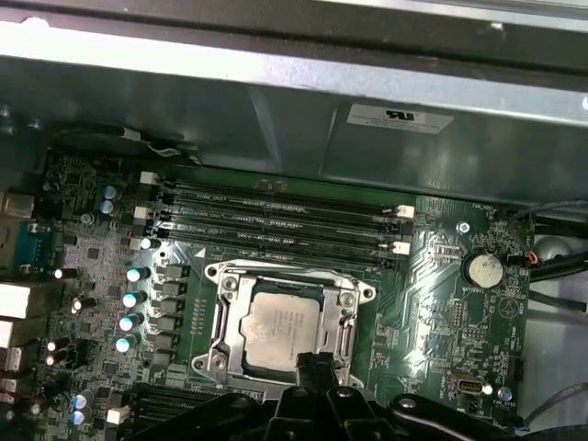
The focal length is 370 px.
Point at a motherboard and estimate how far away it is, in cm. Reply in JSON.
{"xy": [188, 279], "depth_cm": 22.2}
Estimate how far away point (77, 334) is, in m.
0.222
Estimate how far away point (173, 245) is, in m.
0.223
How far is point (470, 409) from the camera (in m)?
0.215
